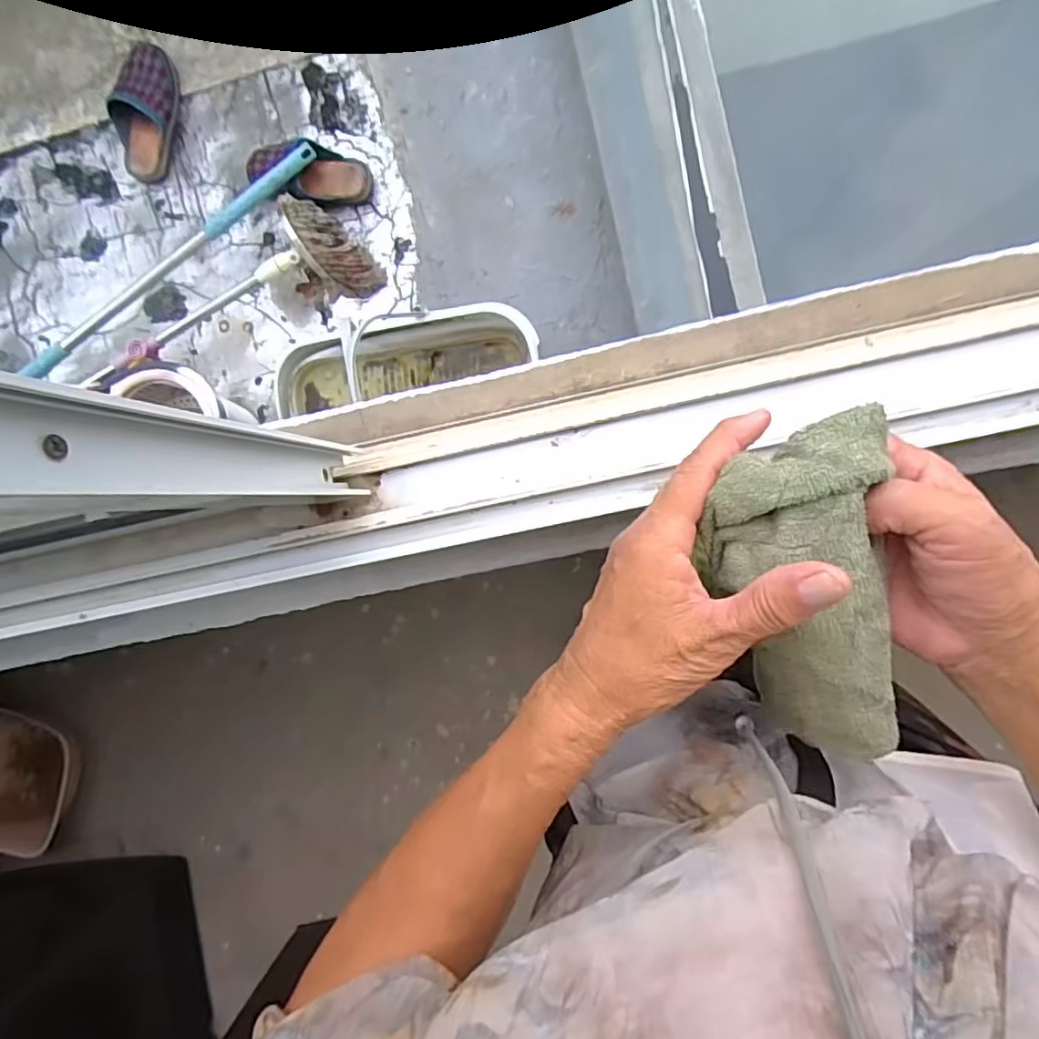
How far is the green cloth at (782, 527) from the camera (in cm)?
27.6
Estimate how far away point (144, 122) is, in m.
1.271
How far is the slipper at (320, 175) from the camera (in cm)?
127.2
